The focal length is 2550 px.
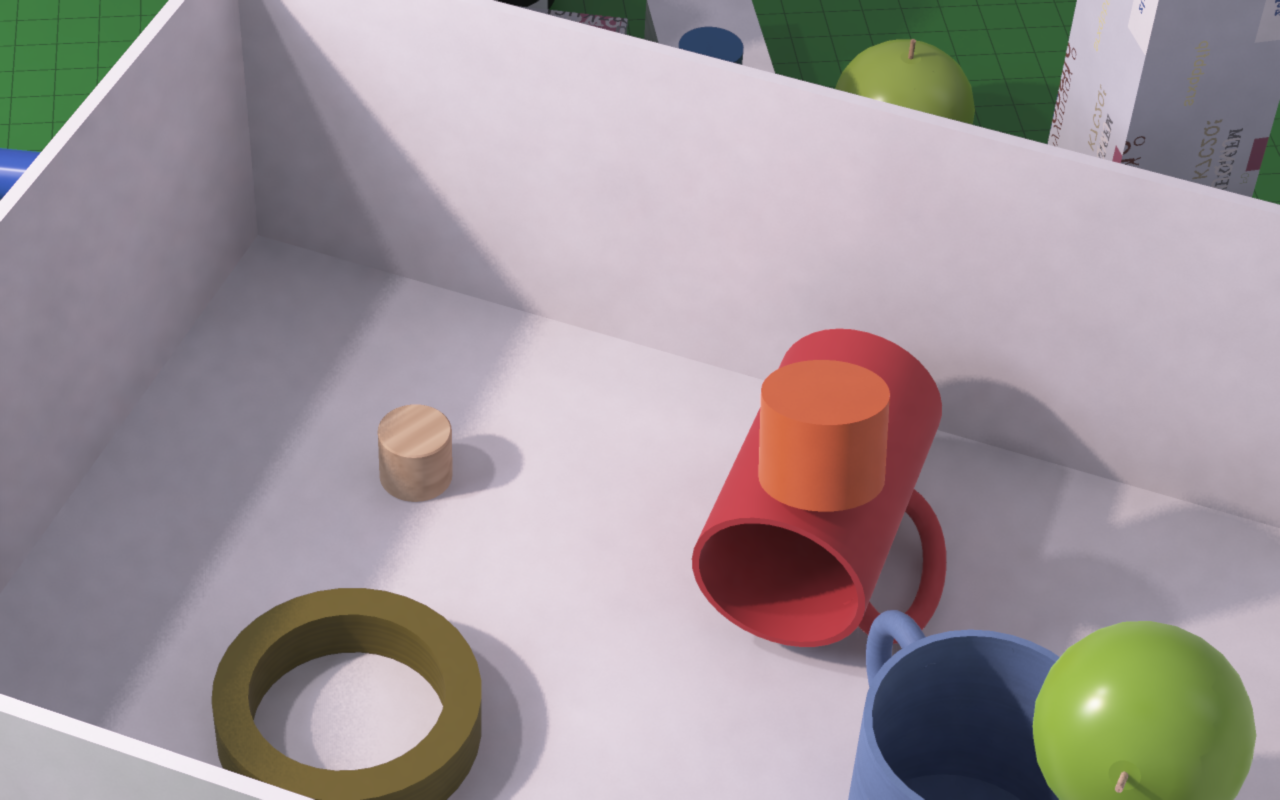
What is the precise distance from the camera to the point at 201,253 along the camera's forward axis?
1.145 meters

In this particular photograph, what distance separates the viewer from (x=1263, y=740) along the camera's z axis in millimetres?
1020

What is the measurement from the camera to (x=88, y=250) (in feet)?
3.390

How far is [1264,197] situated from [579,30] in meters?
0.396

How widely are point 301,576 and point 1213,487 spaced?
391 millimetres

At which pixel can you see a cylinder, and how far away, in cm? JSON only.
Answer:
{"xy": [823, 435], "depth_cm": 94.9}

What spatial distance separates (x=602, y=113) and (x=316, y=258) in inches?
7.37

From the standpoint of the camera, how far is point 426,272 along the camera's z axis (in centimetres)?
118.0

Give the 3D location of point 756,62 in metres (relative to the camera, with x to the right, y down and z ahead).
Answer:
(0.058, -0.167, 1.261)

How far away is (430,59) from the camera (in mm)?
1090

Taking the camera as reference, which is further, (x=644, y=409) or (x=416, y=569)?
(x=644, y=409)

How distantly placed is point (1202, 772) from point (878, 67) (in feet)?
1.588

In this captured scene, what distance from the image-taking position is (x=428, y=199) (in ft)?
3.764

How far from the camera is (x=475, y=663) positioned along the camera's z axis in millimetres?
999

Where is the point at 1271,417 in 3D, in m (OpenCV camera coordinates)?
(0.262, 0.007, 1.060)

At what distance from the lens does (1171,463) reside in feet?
3.601

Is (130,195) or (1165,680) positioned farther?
(130,195)
